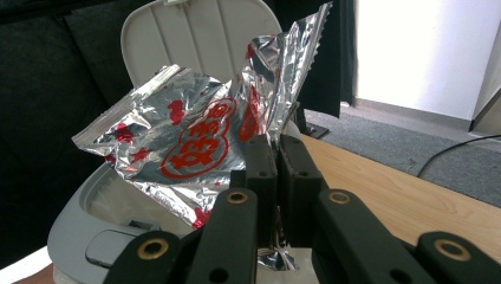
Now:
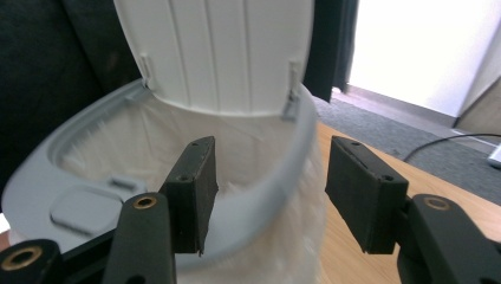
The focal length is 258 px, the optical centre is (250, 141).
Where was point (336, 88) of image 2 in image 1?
[344, 102]
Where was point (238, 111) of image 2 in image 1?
hidden
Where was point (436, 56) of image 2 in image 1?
[440, 62]
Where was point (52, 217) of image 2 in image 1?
[86, 256]
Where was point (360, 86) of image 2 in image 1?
[369, 98]
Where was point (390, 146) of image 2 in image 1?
[406, 155]
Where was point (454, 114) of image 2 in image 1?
[469, 117]
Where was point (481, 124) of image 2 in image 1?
[500, 125]
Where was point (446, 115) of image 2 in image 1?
[460, 119]
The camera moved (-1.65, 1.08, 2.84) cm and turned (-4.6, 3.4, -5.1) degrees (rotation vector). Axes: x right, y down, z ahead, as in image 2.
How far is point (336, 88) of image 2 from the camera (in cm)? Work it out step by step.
Match in image 1: (344, 102)
Lens distortion: small
Corrected for the turn = (344, 102) rotated by (4.6, -3.4, 5.1) degrees = (332, 89)
Shift in x = 332 - 336 = -4 px, too small to triangulate
Depth ≈ 202.5 cm
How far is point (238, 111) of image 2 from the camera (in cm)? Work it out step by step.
Match in image 1: hidden, so can't triangulate
Depth ≈ 24.1 cm
